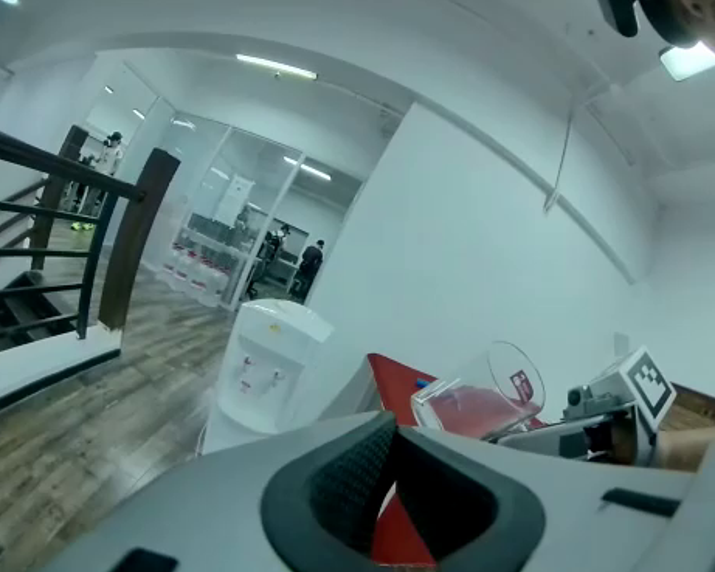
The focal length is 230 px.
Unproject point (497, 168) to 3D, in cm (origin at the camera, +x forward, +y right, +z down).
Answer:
(118.5, 79.9, -72.9)

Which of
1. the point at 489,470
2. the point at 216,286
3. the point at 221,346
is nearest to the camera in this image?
the point at 489,470

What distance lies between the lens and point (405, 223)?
3.832 ft

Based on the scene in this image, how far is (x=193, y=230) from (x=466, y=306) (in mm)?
3554

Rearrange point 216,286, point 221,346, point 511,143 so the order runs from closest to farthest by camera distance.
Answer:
point 511,143, point 221,346, point 216,286

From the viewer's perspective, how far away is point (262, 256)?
4.00 metres

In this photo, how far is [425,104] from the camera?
3.787ft

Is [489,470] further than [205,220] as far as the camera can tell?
No

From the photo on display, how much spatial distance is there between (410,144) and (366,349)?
3.672ft

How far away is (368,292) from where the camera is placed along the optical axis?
1169mm

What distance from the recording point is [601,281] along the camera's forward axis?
1.24 meters

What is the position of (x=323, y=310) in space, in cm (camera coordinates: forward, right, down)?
(116.6, -17.1, 12.2)

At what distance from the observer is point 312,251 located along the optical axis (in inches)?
208.00

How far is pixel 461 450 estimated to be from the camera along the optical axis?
66 mm

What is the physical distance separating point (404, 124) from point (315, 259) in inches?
168.90

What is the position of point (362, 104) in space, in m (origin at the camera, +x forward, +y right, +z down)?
(2.978, -0.010, -2.597)

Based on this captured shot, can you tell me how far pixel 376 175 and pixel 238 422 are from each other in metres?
1.24

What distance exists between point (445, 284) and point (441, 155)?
718 millimetres

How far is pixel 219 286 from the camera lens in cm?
285.5

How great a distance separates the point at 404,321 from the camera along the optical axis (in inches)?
46.35

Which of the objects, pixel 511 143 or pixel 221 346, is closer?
pixel 511 143

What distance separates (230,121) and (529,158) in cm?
370.3

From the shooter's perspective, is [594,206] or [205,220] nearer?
[594,206]
